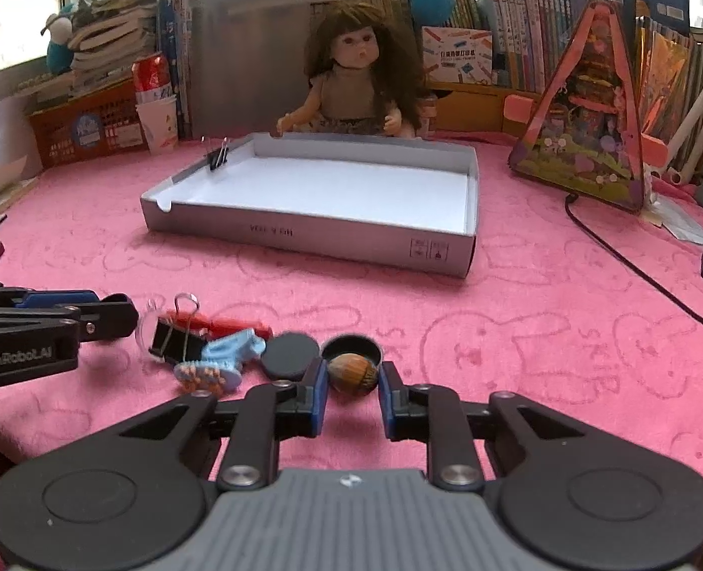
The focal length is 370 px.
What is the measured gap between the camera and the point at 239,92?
1.896ft

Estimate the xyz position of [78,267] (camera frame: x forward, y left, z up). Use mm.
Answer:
(286, 259, 15)

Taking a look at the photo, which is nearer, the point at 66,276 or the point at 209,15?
the point at 66,276

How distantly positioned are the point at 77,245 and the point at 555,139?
0.562 metres

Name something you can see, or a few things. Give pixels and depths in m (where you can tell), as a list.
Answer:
- black cable [621, 259]
- black disc [289, 355]: 0.200 m
- orange basket [90, 128]: 0.600 m
- blue clip [232, 348]: 0.196 m
- black binder clip [175, 339]: 0.196 m
- brown walnut [353, 372]: 0.150 m

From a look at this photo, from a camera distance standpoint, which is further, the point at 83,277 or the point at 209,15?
the point at 209,15

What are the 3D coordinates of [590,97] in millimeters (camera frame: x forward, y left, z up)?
(336, -284, 222)

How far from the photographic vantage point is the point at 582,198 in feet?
1.258

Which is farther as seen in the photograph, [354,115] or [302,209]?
[354,115]

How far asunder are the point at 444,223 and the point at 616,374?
19.8 centimetres

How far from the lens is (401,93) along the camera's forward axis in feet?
1.614

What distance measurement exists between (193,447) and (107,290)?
0.828ft

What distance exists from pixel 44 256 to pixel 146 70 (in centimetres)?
36.7

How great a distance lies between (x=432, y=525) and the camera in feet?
0.149

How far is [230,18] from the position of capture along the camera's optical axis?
1.679 feet

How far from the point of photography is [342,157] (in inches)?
18.31

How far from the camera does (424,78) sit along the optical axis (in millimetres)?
520

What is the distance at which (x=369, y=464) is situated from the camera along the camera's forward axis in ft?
0.511
